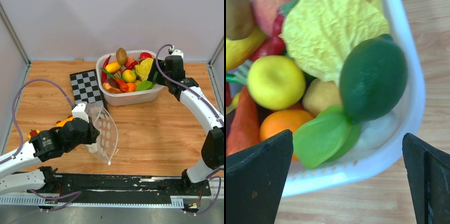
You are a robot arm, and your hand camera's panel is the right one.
Question: please estimate depth for the white tub at (414, 93)
In centimetres, please. Just the number.
Answer: 20

Question: Give me the width of the light green leaf at (320, 138), please. In centimetres, please. Just the number.
Answer: 4

Question: Camera-to-light green leaf at (320, 138) range? In centimetres, please. Just the number.
Answer: 21

Question: what length is the light green leaf at (320, 138)
In centimetres, please. Just the number.
Answer: 7

